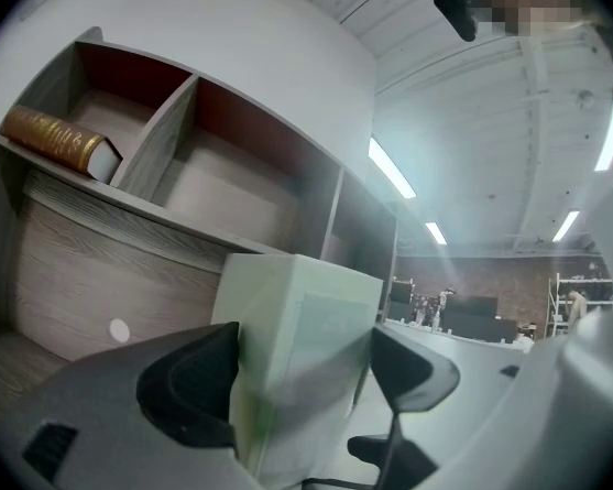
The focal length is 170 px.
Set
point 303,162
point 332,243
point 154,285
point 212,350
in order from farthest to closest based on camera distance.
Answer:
1. point 332,243
2. point 303,162
3. point 154,285
4. point 212,350

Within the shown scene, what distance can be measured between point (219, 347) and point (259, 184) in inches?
13.64

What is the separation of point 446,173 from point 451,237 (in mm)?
2544

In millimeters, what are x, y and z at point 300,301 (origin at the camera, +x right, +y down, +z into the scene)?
(-3, 30, 84)

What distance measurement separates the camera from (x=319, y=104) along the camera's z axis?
48.3 cm

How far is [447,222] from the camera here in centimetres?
306.8

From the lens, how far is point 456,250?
359.8 centimetres

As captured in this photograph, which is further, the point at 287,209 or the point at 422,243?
the point at 422,243

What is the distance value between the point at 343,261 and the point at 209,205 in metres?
0.392

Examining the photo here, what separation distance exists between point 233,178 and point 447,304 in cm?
244.9

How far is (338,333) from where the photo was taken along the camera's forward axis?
8.9 centimetres

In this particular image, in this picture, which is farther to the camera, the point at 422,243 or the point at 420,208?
the point at 422,243

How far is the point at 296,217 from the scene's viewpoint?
15.65 inches

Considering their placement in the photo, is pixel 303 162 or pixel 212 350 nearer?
pixel 212 350

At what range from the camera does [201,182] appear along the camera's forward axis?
0.286 m

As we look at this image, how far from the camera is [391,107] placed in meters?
1.368

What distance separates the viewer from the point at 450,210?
2.641m

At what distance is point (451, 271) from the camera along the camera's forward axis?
11.859ft

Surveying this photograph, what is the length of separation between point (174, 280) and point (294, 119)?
510mm

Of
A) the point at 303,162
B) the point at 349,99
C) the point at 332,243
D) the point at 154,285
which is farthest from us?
the point at 349,99

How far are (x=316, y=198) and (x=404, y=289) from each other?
2321mm

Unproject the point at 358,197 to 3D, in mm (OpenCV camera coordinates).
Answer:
(133, -122, 409)

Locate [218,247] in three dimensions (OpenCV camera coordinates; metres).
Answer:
(-0.165, 0.004, 0.291)
